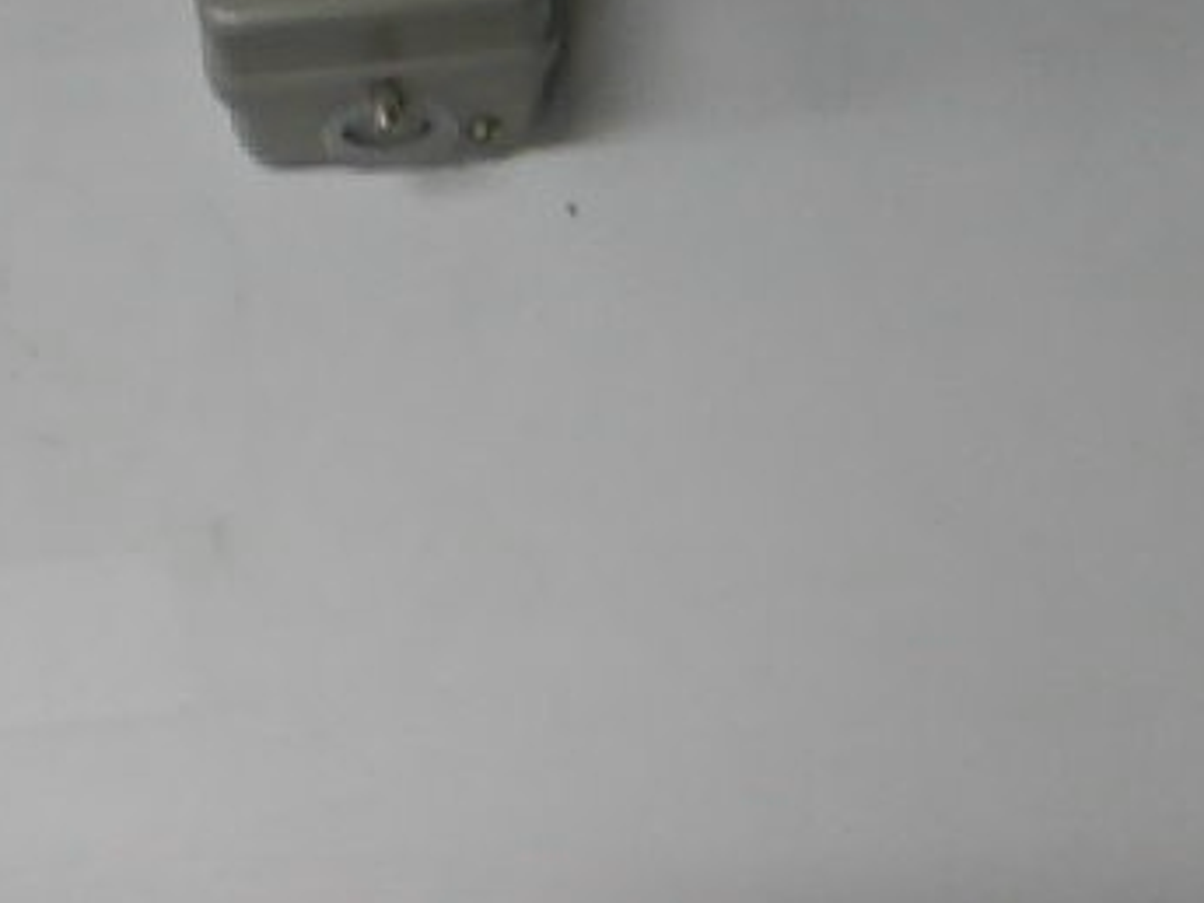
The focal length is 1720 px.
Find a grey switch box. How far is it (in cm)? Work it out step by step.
Position in the image: (376, 19)
Edges: (201, 8), (554, 8)
Apparent span = 554 - 201 = 353 px
Physical span ~ 5.6 cm
Distance = focal length * physical span / apparent span = 1720 * 5.6 / 353 = 27.3 cm
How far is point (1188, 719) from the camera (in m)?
0.291
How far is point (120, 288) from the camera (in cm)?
32.0
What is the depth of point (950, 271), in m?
0.310
